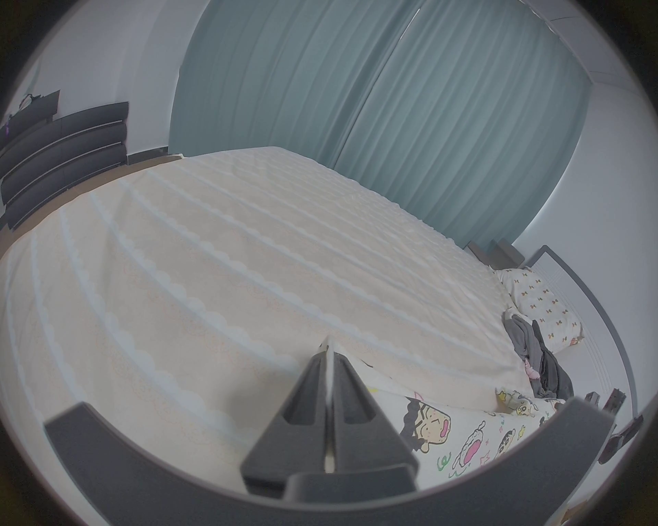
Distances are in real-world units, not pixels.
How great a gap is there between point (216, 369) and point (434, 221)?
149.0cm

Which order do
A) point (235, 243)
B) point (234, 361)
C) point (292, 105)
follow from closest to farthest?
point (234, 361)
point (235, 243)
point (292, 105)

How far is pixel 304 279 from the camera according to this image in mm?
258

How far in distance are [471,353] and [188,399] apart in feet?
1.492

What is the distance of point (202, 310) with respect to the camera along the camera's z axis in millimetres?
162

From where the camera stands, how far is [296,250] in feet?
0.975

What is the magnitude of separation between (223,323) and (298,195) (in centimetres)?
40.1

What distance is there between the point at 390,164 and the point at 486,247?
1.164 metres

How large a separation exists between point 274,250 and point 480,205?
154.2 centimetres

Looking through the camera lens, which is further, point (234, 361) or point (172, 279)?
point (172, 279)

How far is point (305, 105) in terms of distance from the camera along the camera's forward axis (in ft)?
3.047

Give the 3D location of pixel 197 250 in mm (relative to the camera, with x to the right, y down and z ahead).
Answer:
(-180, -18, 211)

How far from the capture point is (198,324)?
15.0 cm

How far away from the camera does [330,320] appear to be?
0.223m

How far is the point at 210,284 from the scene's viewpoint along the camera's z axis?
187 millimetres

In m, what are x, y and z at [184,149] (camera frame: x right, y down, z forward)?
(-1.360, -1.079, 1.220)

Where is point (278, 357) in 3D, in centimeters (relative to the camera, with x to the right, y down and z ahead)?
(-5.0, 9.5, 16.4)

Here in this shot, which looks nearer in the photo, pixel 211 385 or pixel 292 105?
pixel 211 385

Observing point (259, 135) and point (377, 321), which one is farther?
point (259, 135)

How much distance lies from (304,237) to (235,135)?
4.559 ft

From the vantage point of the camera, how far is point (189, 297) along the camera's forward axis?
164 mm

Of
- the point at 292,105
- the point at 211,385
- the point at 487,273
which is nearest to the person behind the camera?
the point at 211,385

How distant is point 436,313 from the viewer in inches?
13.03
